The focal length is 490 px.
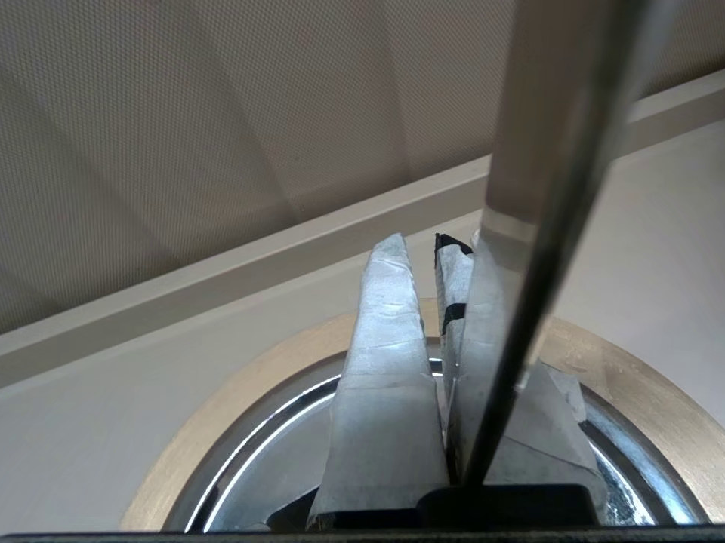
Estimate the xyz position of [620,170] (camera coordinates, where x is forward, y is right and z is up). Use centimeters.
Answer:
(30.2, 16.5, 6.4)

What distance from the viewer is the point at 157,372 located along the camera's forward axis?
11.04 inches

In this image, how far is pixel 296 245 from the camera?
0.921ft

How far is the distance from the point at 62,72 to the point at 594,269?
0.278m

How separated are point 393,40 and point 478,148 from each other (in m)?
0.094

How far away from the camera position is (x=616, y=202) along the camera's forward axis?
0.290 metres

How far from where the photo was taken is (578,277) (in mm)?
267

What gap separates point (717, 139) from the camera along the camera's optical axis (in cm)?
29.9

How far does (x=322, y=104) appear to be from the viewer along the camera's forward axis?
0.838ft

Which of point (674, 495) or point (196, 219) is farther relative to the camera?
point (196, 219)

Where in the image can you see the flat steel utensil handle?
(542, 226)

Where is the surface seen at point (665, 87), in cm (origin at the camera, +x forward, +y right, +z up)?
(30.0, 19.4, 11.7)

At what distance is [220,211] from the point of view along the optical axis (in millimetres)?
290

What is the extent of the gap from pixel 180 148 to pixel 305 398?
0.468 ft

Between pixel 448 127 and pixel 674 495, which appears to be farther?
pixel 448 127

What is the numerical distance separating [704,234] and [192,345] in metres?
0.299

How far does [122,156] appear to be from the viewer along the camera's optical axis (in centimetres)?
25.0
